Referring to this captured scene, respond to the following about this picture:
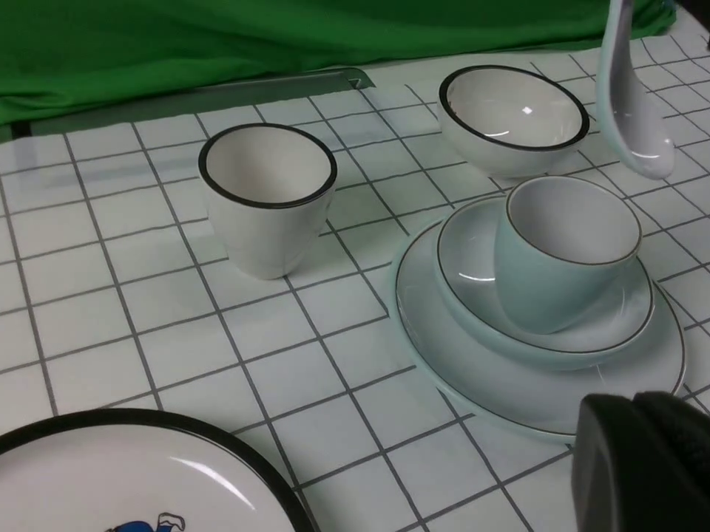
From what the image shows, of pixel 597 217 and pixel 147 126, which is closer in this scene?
pixel 597 217

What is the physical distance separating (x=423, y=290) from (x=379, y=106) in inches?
8.90

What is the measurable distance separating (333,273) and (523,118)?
0.727 ft

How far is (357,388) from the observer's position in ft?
1.227

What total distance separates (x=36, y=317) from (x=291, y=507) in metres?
0.187

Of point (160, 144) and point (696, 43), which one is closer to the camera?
point (160, 144)

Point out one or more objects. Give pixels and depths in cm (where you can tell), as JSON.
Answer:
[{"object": "black-rimmed bowl", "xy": [513, 118], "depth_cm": 53.9}, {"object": "spoon", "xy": [630, 125]}, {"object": "cup", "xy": [556, 259], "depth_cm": 35.1}]

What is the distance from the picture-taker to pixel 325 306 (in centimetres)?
41.3

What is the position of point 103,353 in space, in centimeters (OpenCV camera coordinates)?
(-13.8, 4.8, 37.0)

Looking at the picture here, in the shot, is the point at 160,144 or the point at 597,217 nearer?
the point at 597,217

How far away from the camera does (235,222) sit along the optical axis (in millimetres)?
373

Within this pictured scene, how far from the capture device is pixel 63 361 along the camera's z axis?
363 mm

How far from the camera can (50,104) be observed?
501 millimetres

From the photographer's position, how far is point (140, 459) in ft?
1.041

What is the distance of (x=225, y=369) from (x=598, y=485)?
0.293 meters

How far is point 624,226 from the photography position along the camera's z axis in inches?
15.44

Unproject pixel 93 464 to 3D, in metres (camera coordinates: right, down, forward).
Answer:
(-0.121, 0.092, 0.314)

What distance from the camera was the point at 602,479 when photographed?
3.88 inches
